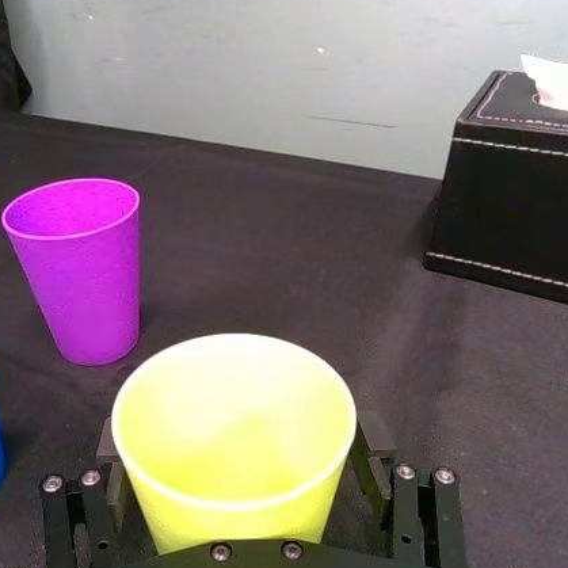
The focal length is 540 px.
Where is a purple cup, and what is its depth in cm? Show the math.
Location: (45, 225)
Edge pixels: (70, 180), (70, 361)
Span in pixels = 361 - 180 = 181 px
True span ~ 9.3 cm
Distance from the camera = focal length * true span / span in pixels = 540 * 9.3 / 181 = 27.7 cm
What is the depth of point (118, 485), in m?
0.155
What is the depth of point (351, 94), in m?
0.711
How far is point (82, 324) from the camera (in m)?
0.256
